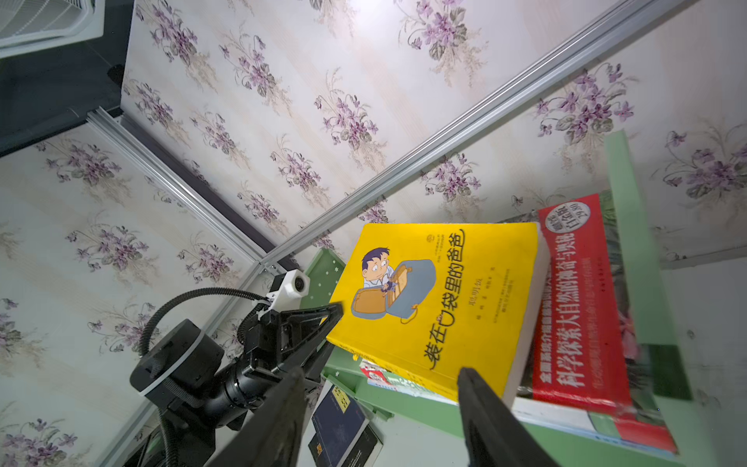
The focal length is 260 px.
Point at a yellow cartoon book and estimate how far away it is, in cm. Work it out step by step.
Position in the image: (439, 289)
Endpoints: (418, 384), (452, 224)
Apparent span = √((452 − 418)² + (384 − 224)²) = 164 px
True span ≈ 14.6 cm
Distance from the camera = focal length × true span ÷ apparent span = 260 × 14.6 ÷ 164 = 23.1 cm
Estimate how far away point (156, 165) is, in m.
0.744
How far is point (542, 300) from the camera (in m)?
0.209
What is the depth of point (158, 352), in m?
0.283
